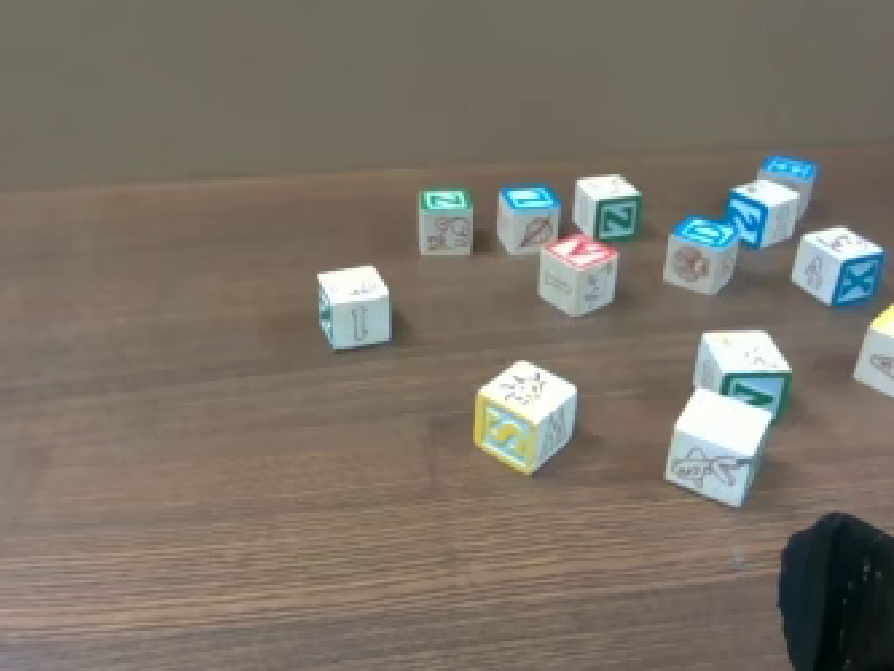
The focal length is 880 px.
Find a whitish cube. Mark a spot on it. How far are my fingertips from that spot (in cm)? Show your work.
Where the fingertips would meet: at (380, 563), depth ~ 9.5 cm
Whitish cube: at (524, 409), depth ~ 34.8 cm
Forward = object depth - fingertip depth = 34.8 - 9.5 = 25.3 cm
Right of the fingertips ~ 5.5 cm
Down from the fingertips ~ 2.8 cm
Straight-line distance = sqrt(forward**2 + right**2 + down**2) = sqrt(25.3**2 + 5.5**2 + 2.8**2) = 26.0 cm
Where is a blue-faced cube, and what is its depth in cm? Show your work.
Location: (841, 261)
Edge pixels: (800, 248), (879, 288)
Apparent span = sqrt((879 - 800)**2 + (288 - 248)**2) = 89 px
Actual span ~ 4.7 cm
Depth = focal length * actual span / apparent span = 880 * 4.7 / 89 = 46.5 cm
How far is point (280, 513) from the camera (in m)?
0.34
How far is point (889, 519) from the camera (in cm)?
32.9
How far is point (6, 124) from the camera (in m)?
0.59
